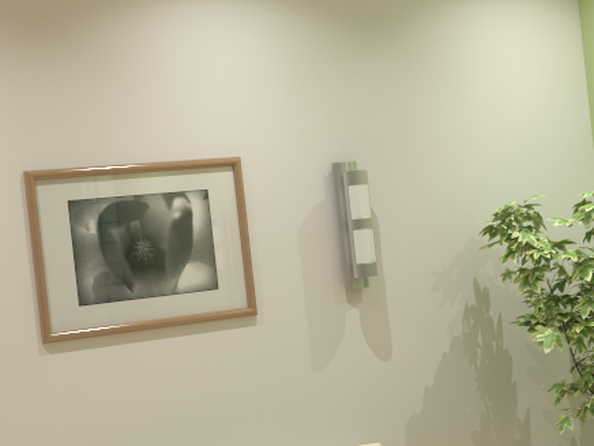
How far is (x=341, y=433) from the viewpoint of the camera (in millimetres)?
5497

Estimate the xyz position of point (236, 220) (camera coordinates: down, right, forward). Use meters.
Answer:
(-0.01, -0.27, 5.29)

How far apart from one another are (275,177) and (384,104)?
2.31 feet

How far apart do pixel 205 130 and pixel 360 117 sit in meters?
0.82

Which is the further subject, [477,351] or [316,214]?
[477,351]

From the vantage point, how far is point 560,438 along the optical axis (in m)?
6.17

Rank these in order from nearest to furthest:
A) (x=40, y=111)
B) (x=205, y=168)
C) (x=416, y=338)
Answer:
1. (x=40, y=111)
2. (x=205, y=168)
3. (x=416, y=338)

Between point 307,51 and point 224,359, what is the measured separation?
57.3 inches

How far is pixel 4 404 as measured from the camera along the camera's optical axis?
4678 mm

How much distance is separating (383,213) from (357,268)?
1.21 feet

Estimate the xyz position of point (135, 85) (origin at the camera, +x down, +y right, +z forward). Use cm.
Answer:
(-58, -68, 509)

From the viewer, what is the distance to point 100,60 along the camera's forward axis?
16.4ft

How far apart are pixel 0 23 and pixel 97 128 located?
58 centimetres

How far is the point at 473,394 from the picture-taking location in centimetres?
591

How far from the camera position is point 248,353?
5.28 meters

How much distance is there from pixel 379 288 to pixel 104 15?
178 cm

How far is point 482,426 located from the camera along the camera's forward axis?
19.4ft

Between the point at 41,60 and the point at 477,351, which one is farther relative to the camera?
the point at 477,351

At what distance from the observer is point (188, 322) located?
5110 millimetres

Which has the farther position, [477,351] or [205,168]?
[477,351]

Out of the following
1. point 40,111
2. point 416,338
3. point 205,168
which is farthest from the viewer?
point 416,338

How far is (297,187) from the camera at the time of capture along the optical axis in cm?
547

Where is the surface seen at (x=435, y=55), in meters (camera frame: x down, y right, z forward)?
(-0.80, 0.66, 5.94)
